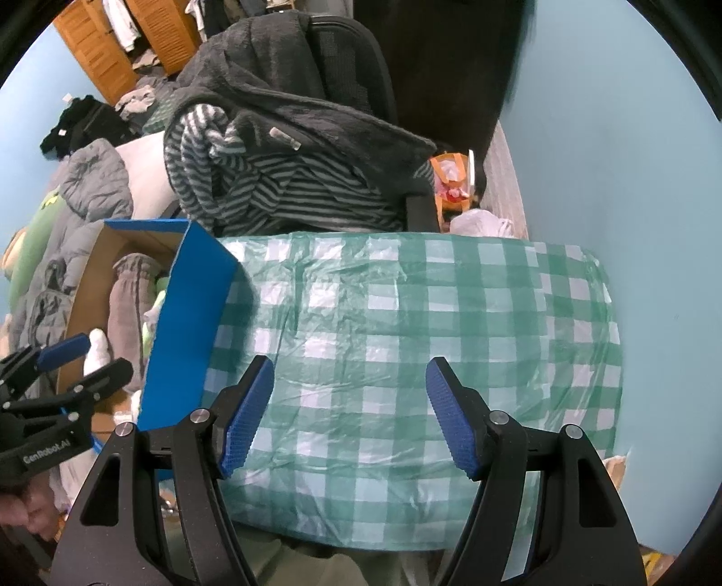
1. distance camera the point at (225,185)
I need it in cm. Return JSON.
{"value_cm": 51.4}
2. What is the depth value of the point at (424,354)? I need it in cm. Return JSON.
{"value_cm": 29.3}
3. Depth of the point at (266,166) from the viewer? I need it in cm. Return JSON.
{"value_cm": 49.7}
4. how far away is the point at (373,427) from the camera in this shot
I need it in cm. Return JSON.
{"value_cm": 27.4}
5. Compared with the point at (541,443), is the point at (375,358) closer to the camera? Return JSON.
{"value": false}
